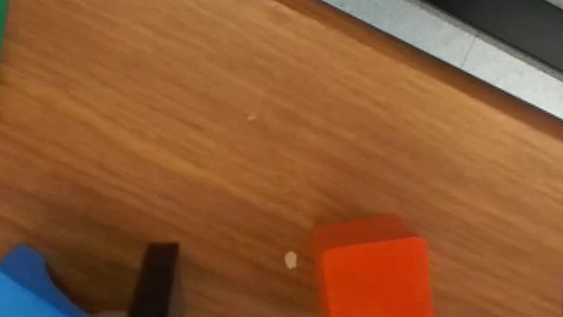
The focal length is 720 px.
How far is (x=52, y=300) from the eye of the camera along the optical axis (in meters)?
0.20

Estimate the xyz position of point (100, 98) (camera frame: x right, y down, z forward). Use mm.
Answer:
(-56, -19, 220)

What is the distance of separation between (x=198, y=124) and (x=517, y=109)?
0.327 ft

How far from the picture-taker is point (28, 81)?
0.22 metres

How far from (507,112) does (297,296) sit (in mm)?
88

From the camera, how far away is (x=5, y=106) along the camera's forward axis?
0.721 feet

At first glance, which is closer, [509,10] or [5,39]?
[5,39]

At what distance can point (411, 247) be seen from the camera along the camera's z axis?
0.19 meters

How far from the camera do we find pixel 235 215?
0.740ft

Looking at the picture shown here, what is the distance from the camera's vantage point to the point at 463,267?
0.23 meters

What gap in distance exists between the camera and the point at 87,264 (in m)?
0.23

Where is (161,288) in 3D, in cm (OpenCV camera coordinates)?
(-2.2, 2.4, 13.1)

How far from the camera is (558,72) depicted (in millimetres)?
930

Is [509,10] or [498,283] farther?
[509,10]

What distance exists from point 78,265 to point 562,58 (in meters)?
0.83

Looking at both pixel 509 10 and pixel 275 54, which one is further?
pixel 509 10

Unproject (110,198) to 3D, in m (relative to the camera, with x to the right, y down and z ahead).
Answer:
(-0.054, 0.013, 0.224)

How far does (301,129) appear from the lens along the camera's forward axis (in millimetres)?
223

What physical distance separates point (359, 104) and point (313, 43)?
0.93 inches

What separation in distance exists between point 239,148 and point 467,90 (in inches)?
2.87

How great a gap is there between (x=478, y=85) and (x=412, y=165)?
33 mm
